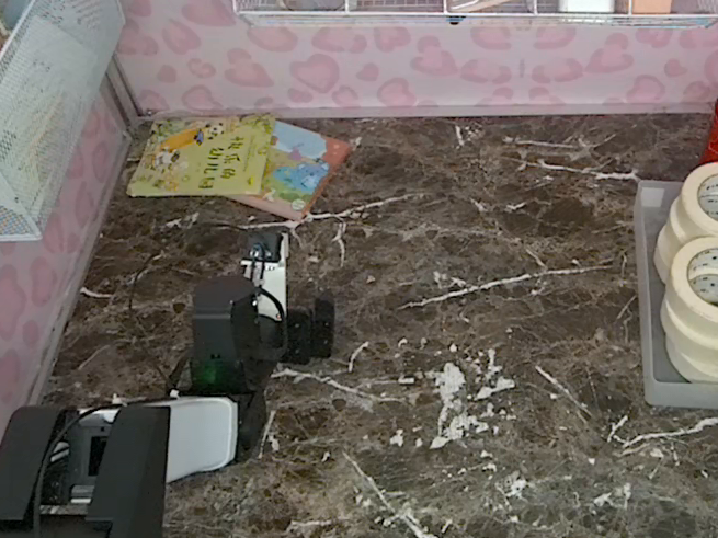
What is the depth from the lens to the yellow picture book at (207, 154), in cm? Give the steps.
Physical size ≈ 20.0 cm
Edges: (139, 154), (275, 154)
Apparent size = 275 - 139 = 136 px
Focal length ≈ 820 px
Depth = focal length * physical size / apparent size = 820 * 20.0 / 136 = 120.6 cm
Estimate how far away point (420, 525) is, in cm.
85.5
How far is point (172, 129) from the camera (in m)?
1.221
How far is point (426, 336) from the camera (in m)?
0.999
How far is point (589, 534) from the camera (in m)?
0.849
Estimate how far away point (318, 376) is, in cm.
96.8
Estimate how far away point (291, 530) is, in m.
0.851
